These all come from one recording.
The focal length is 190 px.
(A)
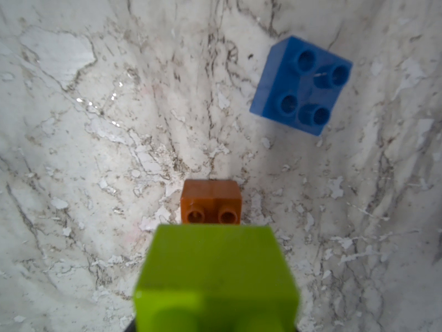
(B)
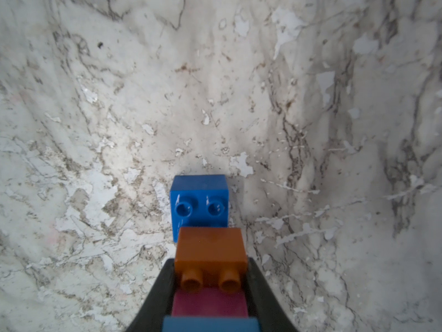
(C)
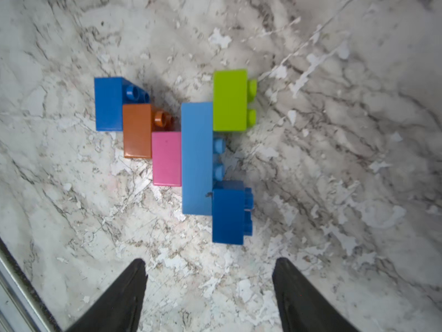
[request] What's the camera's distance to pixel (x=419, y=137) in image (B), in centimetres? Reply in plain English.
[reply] Roughly 12.0 centimeters.
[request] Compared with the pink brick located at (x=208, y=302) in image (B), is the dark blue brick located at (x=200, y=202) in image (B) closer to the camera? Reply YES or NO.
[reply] NO.
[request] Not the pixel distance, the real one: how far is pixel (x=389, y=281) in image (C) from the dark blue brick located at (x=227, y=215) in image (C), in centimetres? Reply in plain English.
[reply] The distance is about 12.5 centimeters.
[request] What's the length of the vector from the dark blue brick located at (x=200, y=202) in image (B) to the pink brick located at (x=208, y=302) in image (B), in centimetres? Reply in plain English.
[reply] They're about 4.0 centimeters apart.
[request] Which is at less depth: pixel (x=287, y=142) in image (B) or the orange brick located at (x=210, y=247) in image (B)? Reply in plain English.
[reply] The orange brick located at (x=210, y=247) in image (B).
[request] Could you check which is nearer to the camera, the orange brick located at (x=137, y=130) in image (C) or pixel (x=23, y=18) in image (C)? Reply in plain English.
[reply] The orange brick located at (x=137, y=130) in image (C), it seems.
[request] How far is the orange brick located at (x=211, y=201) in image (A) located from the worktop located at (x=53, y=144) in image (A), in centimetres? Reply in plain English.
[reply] They're about 8.8 centimeters apart.
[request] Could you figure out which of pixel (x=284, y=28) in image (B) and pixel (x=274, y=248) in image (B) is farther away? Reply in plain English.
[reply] Pixel (x=274, y=248) in image (B) is deeper.
